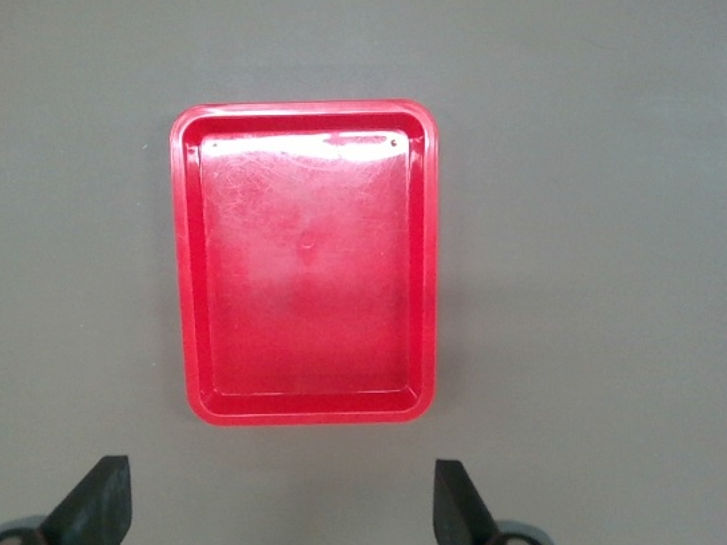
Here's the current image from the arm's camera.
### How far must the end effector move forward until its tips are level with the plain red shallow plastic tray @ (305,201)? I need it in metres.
roughly 0.396 m

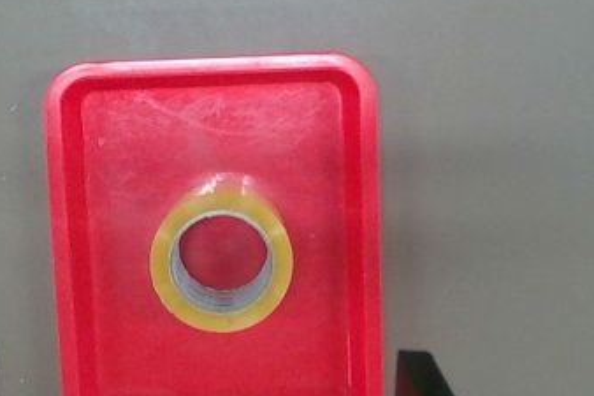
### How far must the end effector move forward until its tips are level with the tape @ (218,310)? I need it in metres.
roughly 0.364 m

